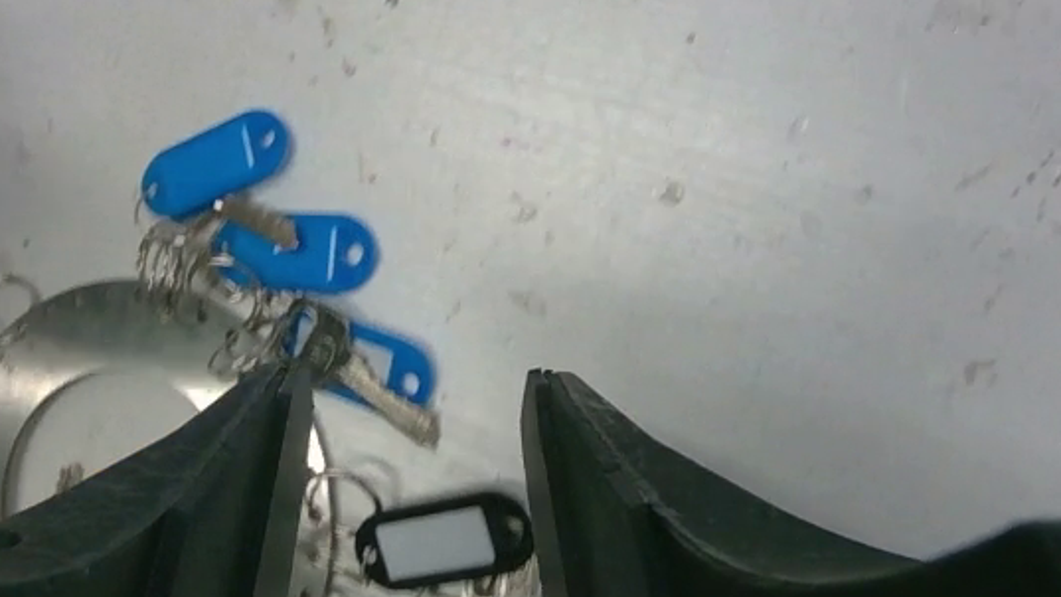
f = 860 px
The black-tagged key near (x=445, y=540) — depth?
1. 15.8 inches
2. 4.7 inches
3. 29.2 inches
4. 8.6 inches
4.
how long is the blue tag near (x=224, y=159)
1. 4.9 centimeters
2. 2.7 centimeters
1.
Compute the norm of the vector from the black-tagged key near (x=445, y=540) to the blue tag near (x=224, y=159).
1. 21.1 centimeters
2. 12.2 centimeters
2.
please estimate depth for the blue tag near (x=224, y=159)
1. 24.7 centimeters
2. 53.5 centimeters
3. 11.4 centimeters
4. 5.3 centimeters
1.
